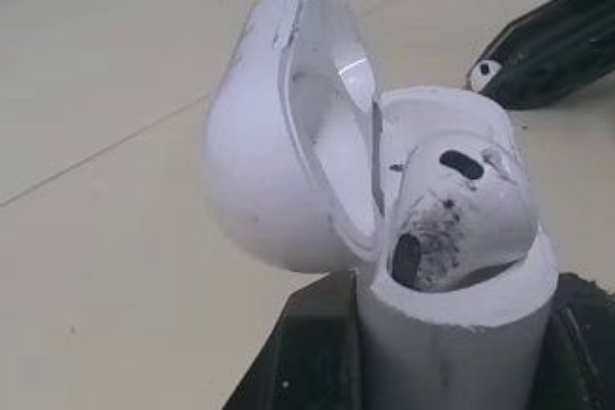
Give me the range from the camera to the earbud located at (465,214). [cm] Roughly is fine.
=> 7 cm.
